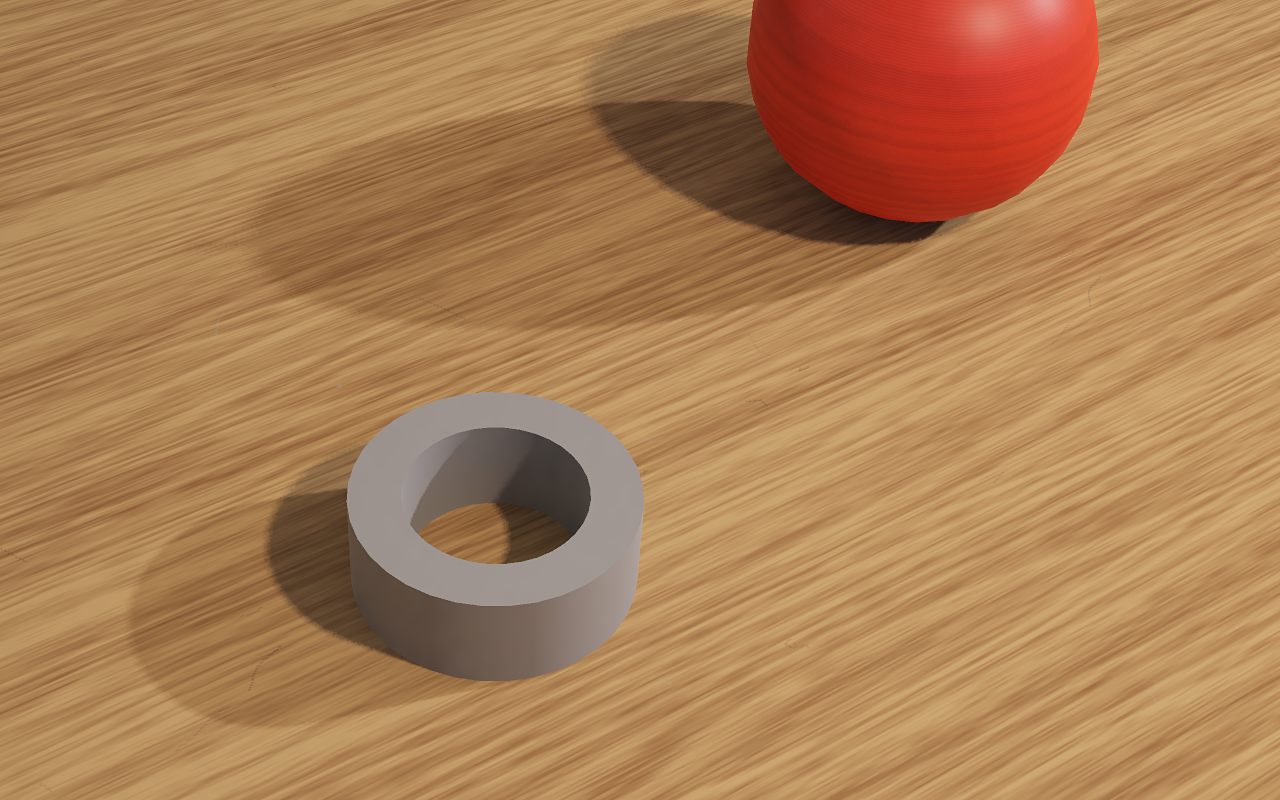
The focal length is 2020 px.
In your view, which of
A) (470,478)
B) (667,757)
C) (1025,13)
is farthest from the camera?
(1025,13)

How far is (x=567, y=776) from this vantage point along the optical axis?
1.060 ft

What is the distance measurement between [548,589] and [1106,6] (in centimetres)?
25.3

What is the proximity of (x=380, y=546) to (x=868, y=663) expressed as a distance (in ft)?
0.279

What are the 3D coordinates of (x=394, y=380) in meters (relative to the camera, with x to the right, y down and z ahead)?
(-0.047, -0.004, 0.388)

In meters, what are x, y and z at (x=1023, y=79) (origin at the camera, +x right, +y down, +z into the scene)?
(0.074, -0.062, 0.391)

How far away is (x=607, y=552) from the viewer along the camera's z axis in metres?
0.333

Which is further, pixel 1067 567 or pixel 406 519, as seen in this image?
pixel 1067 567

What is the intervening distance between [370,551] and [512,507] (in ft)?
0.136

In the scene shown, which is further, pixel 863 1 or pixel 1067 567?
pixel 863 1

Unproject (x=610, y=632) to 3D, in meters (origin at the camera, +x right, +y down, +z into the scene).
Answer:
(-0.005, 0.040, 0.344)

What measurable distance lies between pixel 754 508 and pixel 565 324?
60 millimetres

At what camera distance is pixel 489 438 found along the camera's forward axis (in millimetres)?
354

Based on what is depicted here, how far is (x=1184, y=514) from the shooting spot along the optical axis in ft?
1.228

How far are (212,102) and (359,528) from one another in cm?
15.3

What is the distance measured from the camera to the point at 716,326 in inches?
15.94

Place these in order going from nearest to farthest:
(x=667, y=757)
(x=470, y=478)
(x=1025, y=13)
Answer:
(x=667, y=757) → (x=470, y=478) → (x=1025, y=13)

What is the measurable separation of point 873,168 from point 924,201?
14 mm

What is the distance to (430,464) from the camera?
35.2 centimetres

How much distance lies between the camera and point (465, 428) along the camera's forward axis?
352 mm

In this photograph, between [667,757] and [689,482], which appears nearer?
[667,757]

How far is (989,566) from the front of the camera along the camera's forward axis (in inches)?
14.25

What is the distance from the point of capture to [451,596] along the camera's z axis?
32.4 cm
